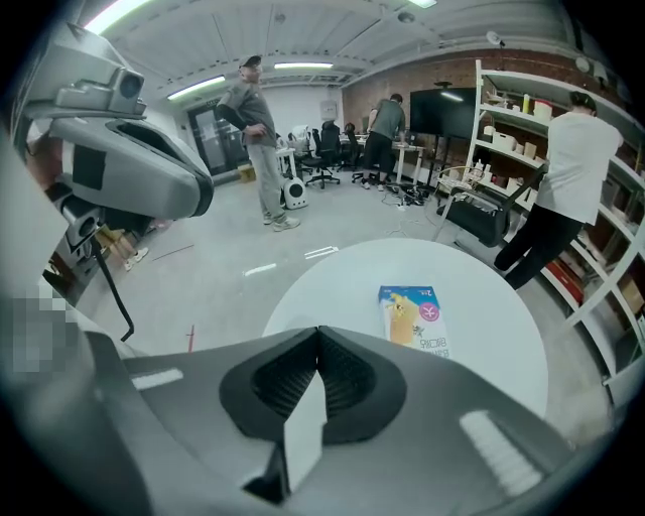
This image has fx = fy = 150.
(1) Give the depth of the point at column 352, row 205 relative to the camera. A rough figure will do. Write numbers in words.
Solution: one hundred ninety-three centimetres
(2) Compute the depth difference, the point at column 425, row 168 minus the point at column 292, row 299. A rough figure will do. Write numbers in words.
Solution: one hundred ninety-six centimetres
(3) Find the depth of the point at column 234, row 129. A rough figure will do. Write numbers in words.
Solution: three hundred forty centimetres
